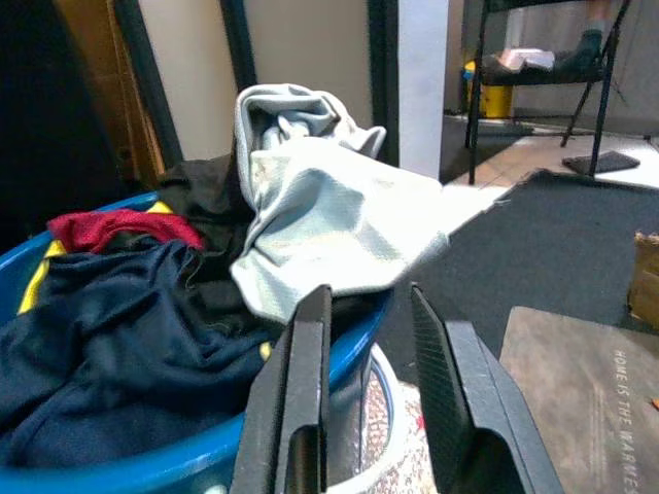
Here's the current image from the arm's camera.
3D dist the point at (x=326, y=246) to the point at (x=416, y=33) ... 96.9 cm
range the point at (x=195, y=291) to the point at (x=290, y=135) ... 12.9 cm
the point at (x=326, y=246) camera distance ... 25.4 cm
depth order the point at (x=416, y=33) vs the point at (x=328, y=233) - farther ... The point at (x=416, y=33)
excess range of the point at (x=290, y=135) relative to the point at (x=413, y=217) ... 5.9 cm
